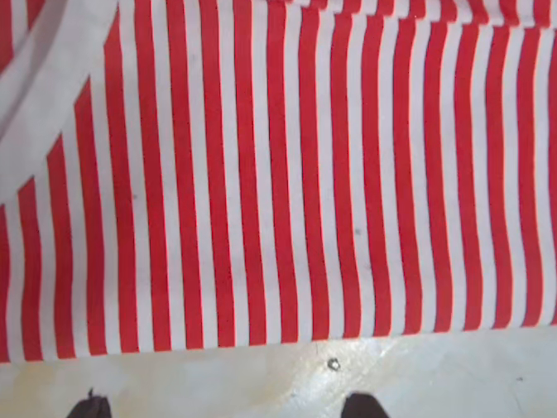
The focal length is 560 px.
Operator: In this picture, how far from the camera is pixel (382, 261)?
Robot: 181 millimeters
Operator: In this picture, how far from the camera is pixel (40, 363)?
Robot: 171 millimeters
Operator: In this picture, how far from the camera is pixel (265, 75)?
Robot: 162 millimeters
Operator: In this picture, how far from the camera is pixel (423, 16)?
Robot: 165 millimeters
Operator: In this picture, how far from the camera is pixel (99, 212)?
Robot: 164 millimeters
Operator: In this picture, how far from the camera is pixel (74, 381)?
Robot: 174 millimeters
